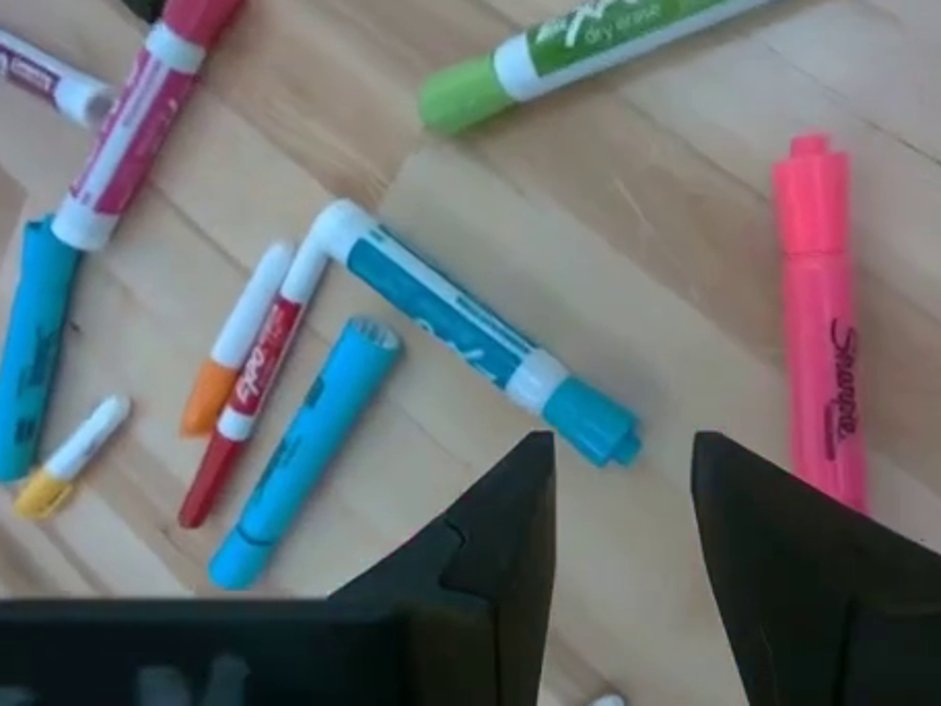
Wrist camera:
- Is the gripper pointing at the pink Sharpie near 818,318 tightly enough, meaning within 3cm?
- No
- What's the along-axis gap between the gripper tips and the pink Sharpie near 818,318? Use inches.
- Approx. 2.4in
